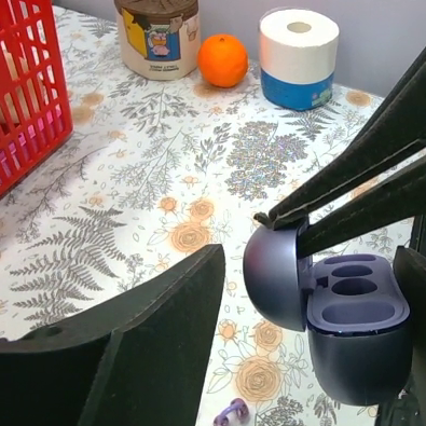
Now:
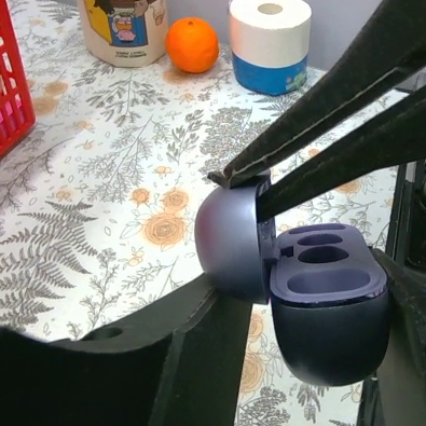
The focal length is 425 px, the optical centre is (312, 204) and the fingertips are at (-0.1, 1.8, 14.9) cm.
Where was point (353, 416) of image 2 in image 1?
out of view
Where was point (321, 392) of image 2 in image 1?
[338, 404]
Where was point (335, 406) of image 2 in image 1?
[352, 419]
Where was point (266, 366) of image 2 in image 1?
[284, 376]
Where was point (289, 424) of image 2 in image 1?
out of view
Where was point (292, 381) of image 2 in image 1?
[309, 392]
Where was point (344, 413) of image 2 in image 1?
out of view
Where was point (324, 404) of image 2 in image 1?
[340, 417]
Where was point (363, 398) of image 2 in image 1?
[380, 413]
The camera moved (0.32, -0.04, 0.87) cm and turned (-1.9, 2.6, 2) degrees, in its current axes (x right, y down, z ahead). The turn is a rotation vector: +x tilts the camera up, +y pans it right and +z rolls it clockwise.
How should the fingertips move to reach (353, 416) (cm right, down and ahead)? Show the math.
In image 1: out of view, so can't triangulate
Estimated depth ≈ 35.5 cm
Right of the camera ≈ 3.4 cm
Down from the camera ≈ 17.9 cm
From the fingertips = (right, down, depth) - fingertips = (3.4, 17.9, 35.5) - (-0.1, 1.8, 14.9) = (3.5, 16.1, 20.6) cm
Between the fingers? no
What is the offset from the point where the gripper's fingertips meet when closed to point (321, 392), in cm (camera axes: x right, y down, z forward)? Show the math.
In image 1: (338, 404)
Lens distortion: small
Without the rotation = (338, 404) rotated by (1.9, -2.6, -2) degrees = (325, 386)
Shift in y = 386 - 392 = -6 px, too small to triangulate
Estimated depth ≈ 36.5 cm
Right of the camera = (x - centre x) · depth / focal length = (321 - 312) · 36.5 / 425 = 0.8 cm
Down from the camera = (y - centre y) · depth / focal length = (392 - 204) · 36.5 / 425 = 16.1 cm
From the fingertips = (right, down, depth) - fingertips = (0.8, 16.1, 36.5) - (-0.1, 1.8, 14.9) = (0.9, 14.3, 21.6) cm
Between the fingers? no
